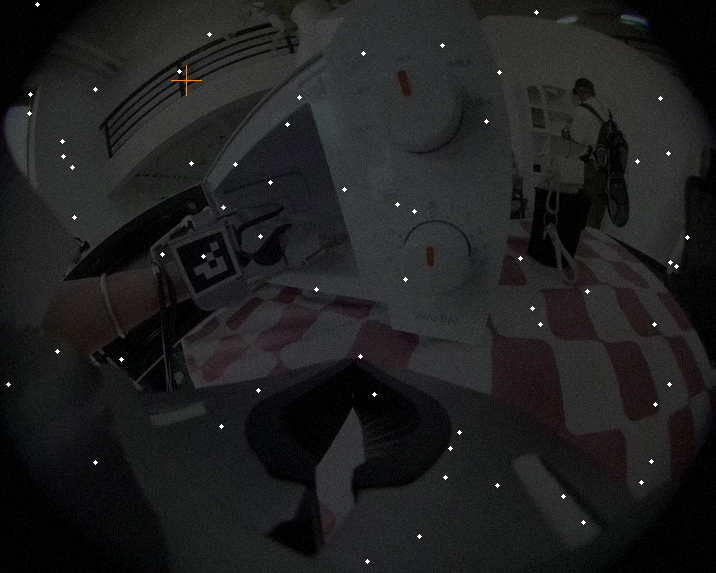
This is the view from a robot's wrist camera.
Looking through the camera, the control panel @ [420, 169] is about 70 mm away.
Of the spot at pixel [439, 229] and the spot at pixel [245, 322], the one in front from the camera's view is the spot at pixel [439, 229].
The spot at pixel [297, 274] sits 249 mm from the camera.
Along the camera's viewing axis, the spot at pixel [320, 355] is 169 mm out.
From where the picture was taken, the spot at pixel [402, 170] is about 75 mm away.
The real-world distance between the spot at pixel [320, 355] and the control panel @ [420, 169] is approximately 180 mm.
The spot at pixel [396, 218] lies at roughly 92 mm from the camera.
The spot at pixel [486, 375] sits 107 mm from the camera.
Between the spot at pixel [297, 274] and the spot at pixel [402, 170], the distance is 214 mm.
